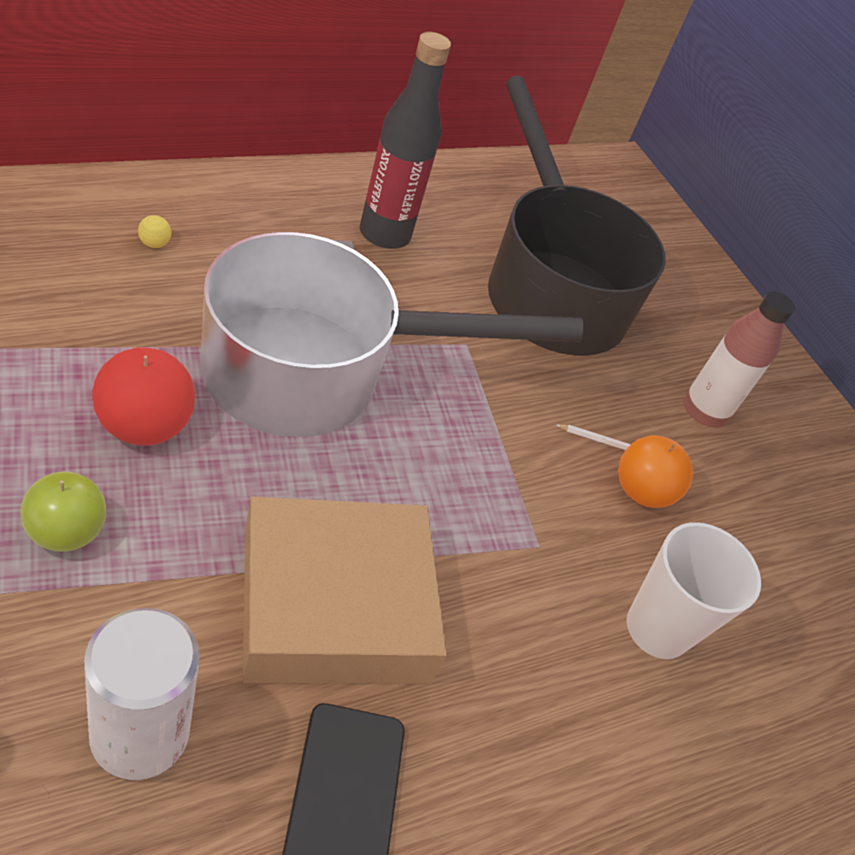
The distance separating the can at [140, 692] and the ball at [154, 231] is roughly 535 mm.
distance from the spot at pixel [314, 180] to the bottle at [739, 362] is roughly 517 mm
Seen from the camera, the can at [140, 692] lies at a depth of 559 mm.
